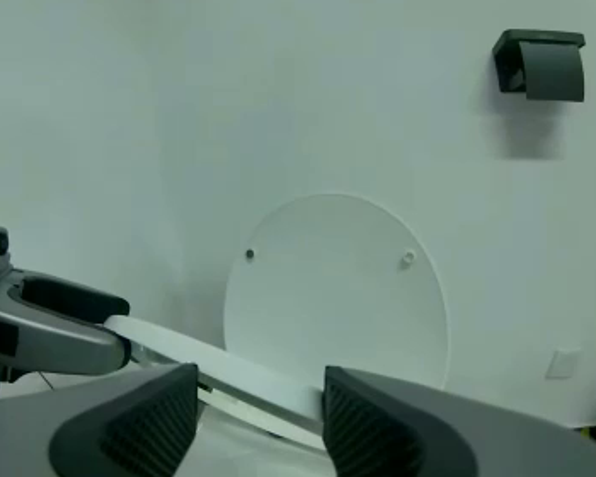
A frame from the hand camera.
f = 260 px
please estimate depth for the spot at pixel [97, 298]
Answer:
181mm, roughly.
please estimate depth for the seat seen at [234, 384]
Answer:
100mm, roughly.
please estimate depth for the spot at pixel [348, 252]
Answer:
370mm, roughly.
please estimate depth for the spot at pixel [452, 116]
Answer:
498mm, roughly.
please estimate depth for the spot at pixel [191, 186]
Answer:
834mm, roughly.
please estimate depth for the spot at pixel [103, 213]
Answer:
658mm, roughly.
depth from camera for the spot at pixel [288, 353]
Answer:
414mm or so.
